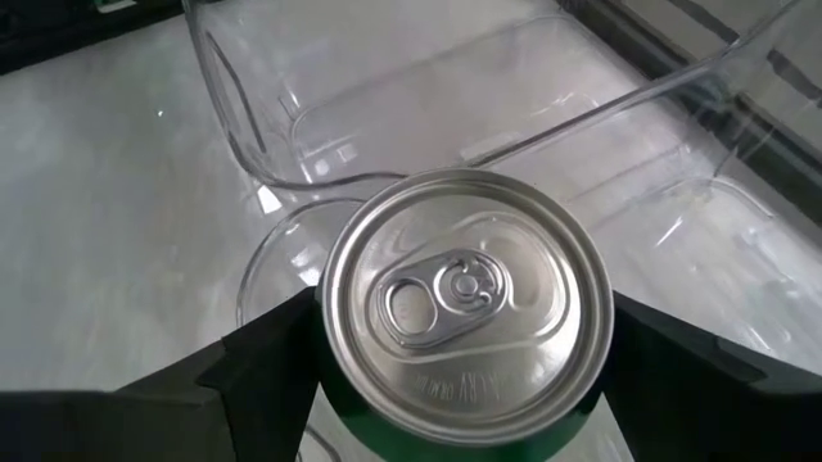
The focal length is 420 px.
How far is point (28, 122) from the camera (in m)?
0.311
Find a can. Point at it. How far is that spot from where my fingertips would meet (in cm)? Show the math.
Where the fingertips would meet: pixel (457, 303), depth ≈ 10.9 cm
Can: pixel (464, 290), depth ≈ 7.7 cm
Ahead = object depth − fingertip depth = 7.7 − 10.9 = -3.2 cm
Right of the fingertips ≈ -0.2 cm
Down from the fingertips ≈ -0.8 cm
Total distance = √(ahead² + right² + down²) = √((-3.2)² + (-0.2)² + (-0.8)²) = 3.3 cm
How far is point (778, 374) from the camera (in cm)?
6.2
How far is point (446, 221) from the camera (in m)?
0.085
